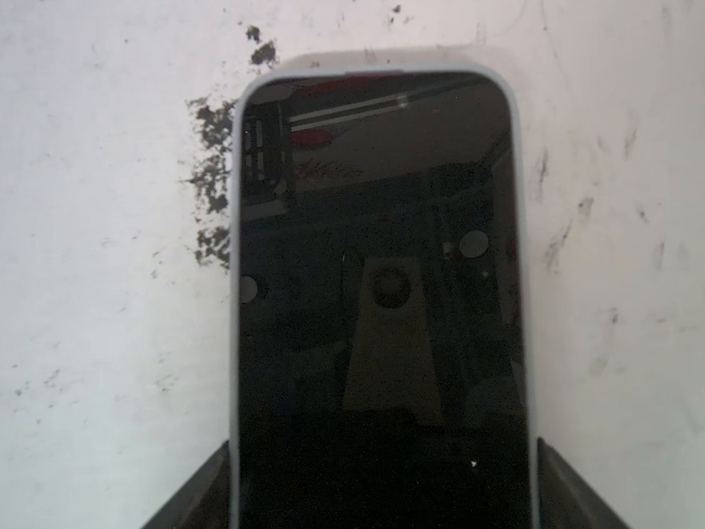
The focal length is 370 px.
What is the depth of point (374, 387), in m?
0.092
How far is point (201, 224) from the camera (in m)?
0.105
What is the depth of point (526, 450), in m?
0.090
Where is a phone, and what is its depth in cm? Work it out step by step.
Location: (385, 487)
Opposite edges: (232, 328), (522, 326)
Apparent size = √((522 - 232)² + (328 - 326)²) = 290 px
True size ≈ 7.3 cm
Distance = focal length × true size / apparent size = 370 × 7.3 / 290 = 9.3 cm
